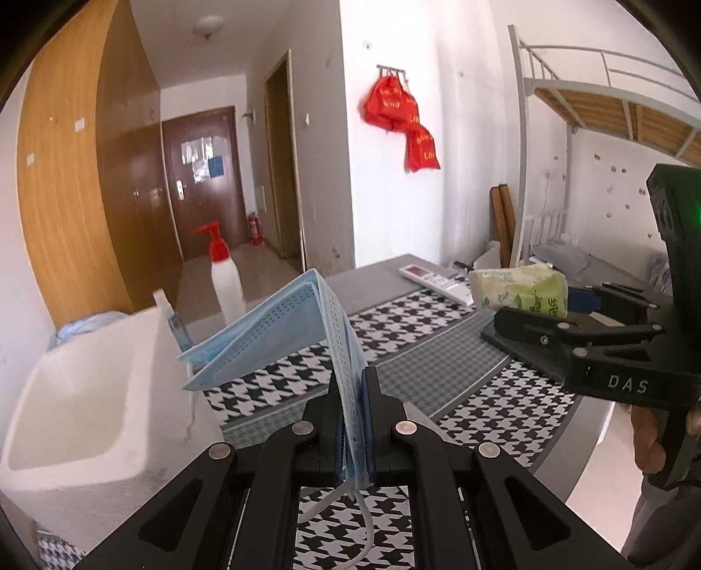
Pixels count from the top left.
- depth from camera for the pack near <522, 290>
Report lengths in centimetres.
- ~14.2 cm
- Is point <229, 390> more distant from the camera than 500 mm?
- no
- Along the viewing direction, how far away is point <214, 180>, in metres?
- ~2.977 m
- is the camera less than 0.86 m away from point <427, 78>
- no
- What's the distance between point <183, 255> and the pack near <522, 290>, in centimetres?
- ~391.9 cm
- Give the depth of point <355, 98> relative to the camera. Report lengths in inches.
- ~42.6 in
